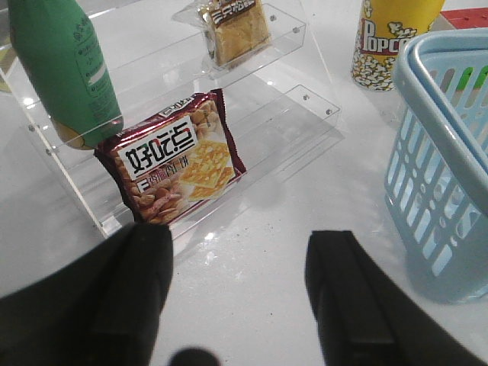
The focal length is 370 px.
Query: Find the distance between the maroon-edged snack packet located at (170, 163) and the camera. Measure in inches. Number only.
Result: 14.9
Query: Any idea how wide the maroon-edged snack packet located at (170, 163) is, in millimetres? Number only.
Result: 134
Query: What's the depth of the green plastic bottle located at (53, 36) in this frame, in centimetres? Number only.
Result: 29.1
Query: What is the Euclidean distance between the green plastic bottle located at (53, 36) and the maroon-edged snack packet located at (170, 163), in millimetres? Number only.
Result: 150
